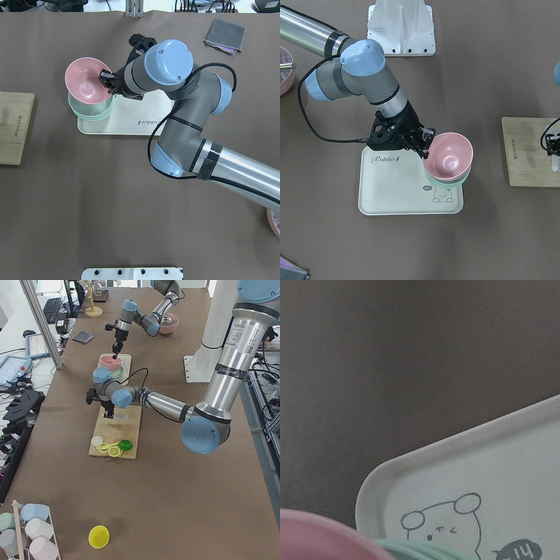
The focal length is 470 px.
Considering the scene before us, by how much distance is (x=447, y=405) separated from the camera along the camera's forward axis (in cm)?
32.2

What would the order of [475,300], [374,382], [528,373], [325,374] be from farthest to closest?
[325,374]
[374,382]
[475,300]
[528,373]

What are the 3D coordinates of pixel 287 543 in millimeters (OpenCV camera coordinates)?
(-51, 48, 179)

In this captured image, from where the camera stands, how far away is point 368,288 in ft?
1.265

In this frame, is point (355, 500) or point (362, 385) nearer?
point (355, 500)

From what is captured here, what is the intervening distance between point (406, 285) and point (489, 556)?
0.209 meters

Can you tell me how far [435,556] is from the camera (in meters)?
0.209

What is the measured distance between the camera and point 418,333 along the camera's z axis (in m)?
0.349

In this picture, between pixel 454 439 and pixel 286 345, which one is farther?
pixel 286 345

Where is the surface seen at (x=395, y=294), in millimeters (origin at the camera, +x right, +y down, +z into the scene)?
(-19, -95, 369)

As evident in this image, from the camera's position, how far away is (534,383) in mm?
293

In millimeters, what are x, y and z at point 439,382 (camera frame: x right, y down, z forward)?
(13, -26, 329)

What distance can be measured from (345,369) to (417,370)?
0.067 m

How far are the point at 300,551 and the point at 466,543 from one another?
13.4 cm

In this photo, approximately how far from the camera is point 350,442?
1.173ft

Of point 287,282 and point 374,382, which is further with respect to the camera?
point 287,282

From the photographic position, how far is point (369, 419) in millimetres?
354

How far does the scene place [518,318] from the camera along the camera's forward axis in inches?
12.21

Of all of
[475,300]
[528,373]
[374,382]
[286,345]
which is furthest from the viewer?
[286,345]

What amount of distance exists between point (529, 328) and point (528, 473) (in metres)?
0.093

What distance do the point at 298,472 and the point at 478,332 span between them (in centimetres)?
18.0

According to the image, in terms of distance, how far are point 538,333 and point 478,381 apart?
0.047m

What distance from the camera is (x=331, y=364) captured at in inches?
15.25
